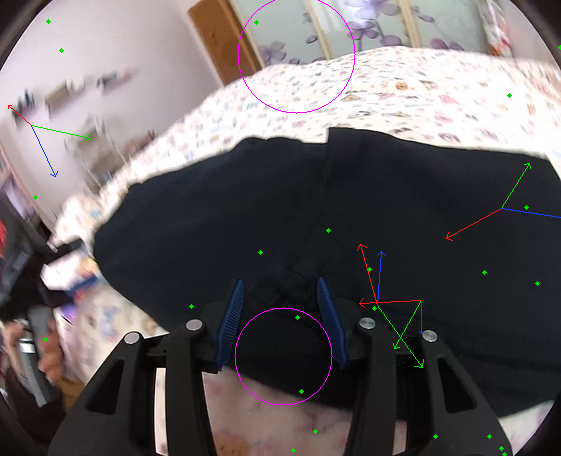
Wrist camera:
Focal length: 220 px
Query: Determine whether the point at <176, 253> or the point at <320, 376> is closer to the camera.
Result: the point at <320, 376>
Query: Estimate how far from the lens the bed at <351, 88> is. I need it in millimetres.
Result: 384 mm
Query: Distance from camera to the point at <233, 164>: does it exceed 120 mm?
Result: yes
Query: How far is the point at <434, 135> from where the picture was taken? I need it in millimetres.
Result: 193 mm
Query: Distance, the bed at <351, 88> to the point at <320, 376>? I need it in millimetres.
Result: 499 mm
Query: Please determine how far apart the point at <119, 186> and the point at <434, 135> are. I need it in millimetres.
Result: 675 mm
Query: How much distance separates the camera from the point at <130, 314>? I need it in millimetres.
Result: 165 mm
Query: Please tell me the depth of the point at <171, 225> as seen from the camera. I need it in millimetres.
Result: 212 mm
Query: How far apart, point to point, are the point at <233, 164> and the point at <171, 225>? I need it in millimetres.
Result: 97 mm
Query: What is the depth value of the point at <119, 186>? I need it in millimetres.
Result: 457 mm
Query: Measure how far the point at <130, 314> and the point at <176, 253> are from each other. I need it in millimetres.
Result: 85 mm
